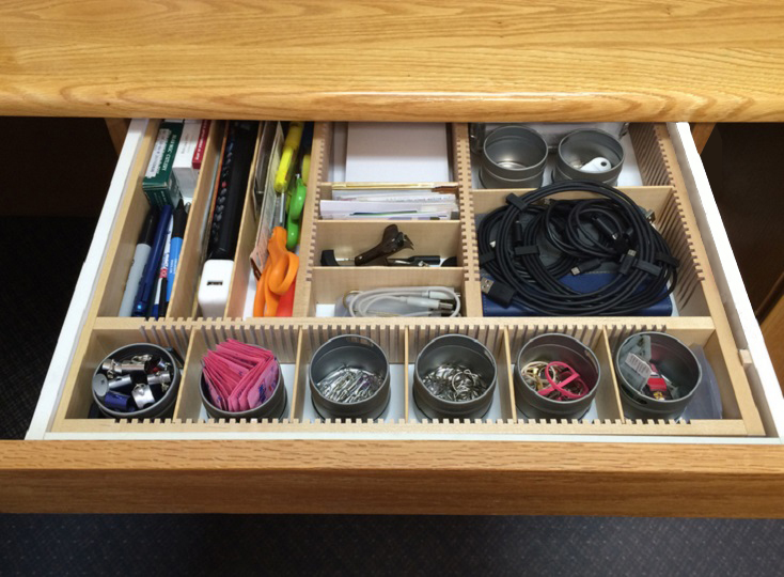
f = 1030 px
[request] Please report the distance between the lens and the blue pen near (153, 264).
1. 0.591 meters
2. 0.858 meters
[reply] 2
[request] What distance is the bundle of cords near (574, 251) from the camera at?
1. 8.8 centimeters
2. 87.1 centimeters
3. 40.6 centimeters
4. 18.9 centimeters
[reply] 2
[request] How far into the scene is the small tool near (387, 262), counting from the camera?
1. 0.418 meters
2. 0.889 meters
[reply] 2
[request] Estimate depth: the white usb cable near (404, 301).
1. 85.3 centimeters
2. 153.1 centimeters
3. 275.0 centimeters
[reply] 1
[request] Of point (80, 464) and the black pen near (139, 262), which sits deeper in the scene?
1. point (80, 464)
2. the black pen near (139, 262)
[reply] 2
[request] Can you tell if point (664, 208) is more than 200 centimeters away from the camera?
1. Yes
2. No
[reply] 2
